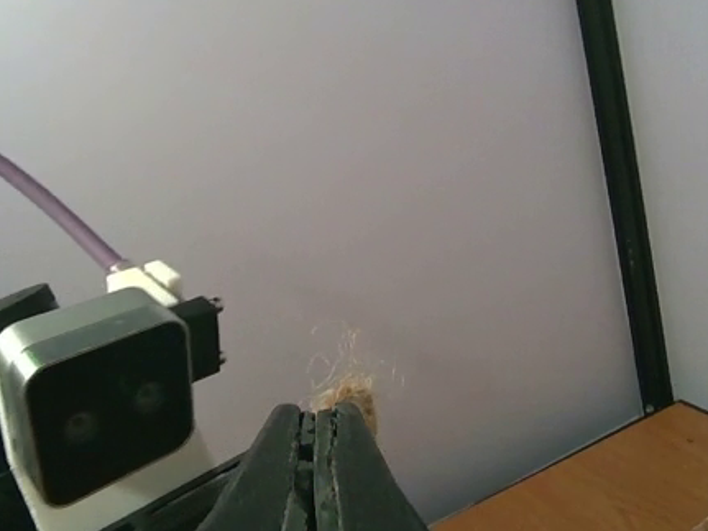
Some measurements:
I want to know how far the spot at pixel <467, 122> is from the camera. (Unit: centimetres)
Approx. 75.4 centimetres.
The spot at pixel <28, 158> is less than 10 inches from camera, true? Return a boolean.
False
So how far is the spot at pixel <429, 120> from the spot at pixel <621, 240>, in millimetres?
Approx. 323 millimetres.
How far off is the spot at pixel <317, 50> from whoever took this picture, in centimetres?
Approx. 66.6 centimetres.
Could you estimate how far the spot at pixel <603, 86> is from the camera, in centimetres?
Approx. 79.9 centimetres.
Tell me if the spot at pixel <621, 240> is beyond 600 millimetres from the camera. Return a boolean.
True
